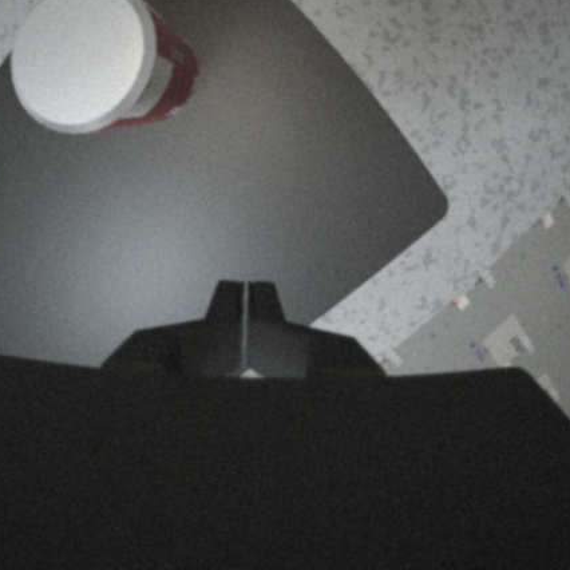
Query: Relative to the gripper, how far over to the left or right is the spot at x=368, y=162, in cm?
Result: About 8.3 cm to the right, I think.
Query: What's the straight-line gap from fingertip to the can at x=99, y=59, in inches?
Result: 4.3 in, roughly.
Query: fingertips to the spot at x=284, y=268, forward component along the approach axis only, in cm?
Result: 14.8 cm or so.
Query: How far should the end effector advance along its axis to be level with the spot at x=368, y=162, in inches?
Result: About 5.8 in, forward only.
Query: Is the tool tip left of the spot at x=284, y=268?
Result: Yes.
